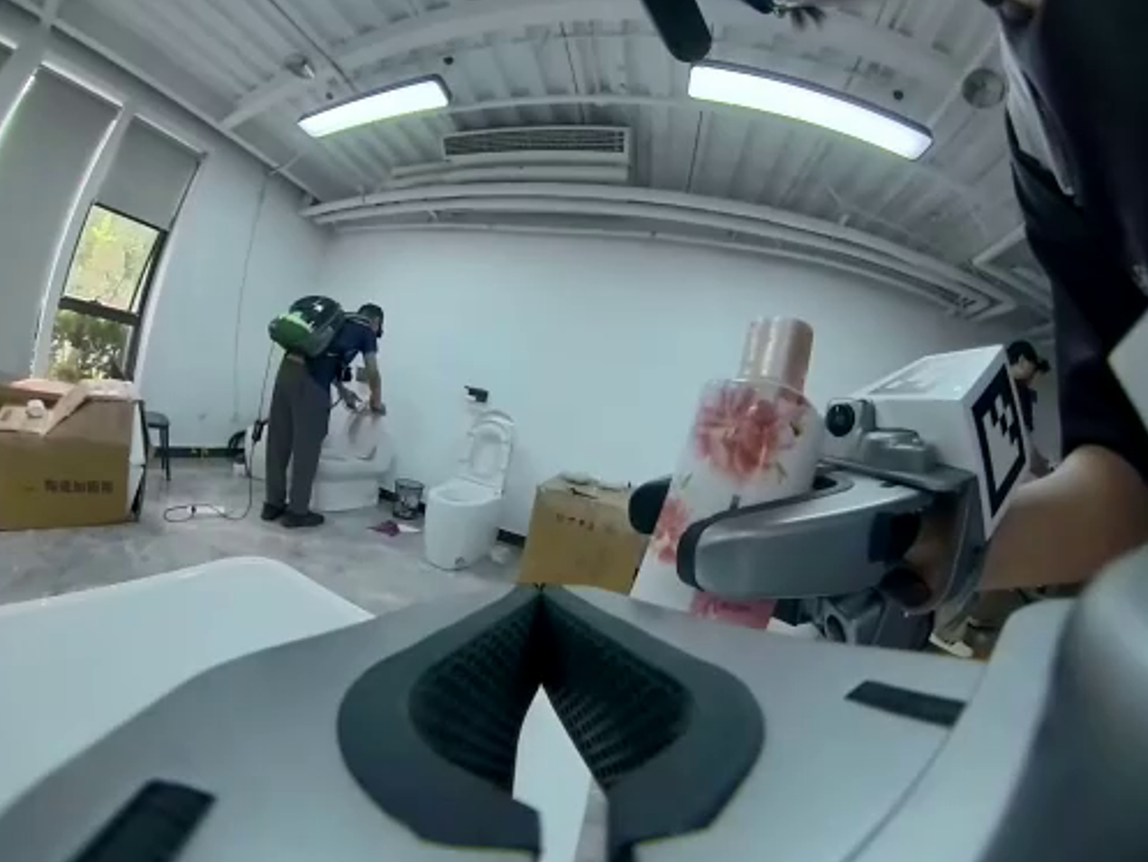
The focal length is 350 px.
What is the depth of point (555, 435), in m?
2.60
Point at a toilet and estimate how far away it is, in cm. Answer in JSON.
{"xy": [465, 507], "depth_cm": 194.8}
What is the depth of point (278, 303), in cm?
298.4
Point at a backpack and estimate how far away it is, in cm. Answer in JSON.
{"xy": [306, 331], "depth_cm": 168.9}
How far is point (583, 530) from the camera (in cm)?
163.9
